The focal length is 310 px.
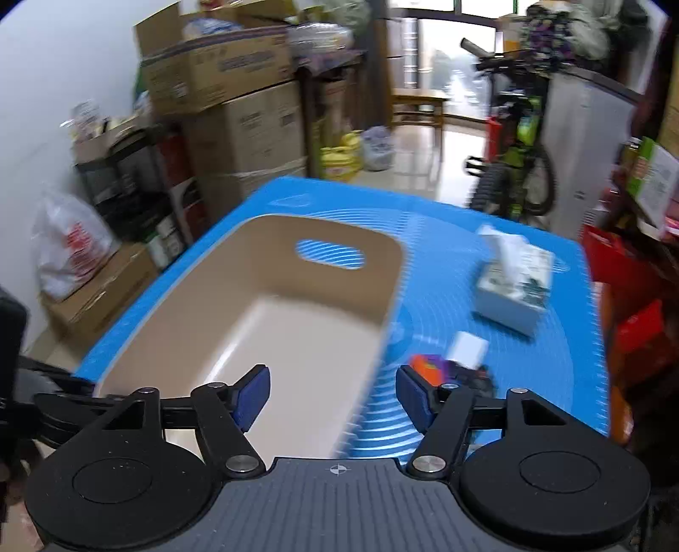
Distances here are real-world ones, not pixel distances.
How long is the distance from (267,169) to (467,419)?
1.142 metres

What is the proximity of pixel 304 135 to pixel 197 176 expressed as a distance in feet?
1.557

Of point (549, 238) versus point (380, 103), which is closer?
point (549, 238)

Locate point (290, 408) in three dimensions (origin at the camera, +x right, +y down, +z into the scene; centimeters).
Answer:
(-4.8, 11.1, 31.1)

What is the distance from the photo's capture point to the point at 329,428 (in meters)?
0.294

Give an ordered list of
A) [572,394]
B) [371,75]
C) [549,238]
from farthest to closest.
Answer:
[371,75], [549,238], [572,394]

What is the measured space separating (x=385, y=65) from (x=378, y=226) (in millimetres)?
1632

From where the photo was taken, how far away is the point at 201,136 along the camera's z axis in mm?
897

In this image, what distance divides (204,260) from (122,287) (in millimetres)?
815

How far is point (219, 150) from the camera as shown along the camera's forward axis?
0.908 m

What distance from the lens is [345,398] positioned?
0.317 meters

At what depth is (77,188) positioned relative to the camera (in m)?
0.870

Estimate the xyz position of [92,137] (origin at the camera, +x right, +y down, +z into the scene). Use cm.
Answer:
(-79.3, -52.7, 69.8)

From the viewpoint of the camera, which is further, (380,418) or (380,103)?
(380,103)

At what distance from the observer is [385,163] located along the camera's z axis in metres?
1.689

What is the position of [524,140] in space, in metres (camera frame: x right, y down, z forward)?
(0.580, -0.492, 0.764)

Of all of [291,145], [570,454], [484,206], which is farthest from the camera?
[291,145]

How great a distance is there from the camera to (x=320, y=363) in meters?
0.349

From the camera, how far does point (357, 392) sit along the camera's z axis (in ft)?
1.050

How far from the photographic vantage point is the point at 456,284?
1.396 feet

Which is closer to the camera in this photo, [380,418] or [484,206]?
[380,418]

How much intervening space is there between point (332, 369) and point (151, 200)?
1.071 meters

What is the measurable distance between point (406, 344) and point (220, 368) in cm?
21.9
